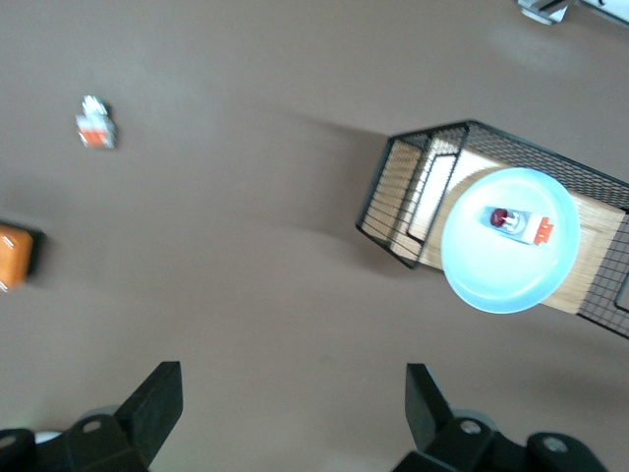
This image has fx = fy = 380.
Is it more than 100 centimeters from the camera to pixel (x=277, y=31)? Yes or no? No
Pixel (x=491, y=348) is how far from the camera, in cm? Around 70.6 centimeters
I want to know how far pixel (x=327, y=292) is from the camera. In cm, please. Around 64.6 centimeters
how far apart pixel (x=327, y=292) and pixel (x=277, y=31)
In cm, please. Around 41.1 centimeters
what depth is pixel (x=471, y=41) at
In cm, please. Around 58.9 centimeters
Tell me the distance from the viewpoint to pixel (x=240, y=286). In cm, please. Around 62.8 centimeters
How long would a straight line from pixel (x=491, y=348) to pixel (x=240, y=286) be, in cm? Around 47.5 centimeters
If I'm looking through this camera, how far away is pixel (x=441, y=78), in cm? Around 59.5 centimeters
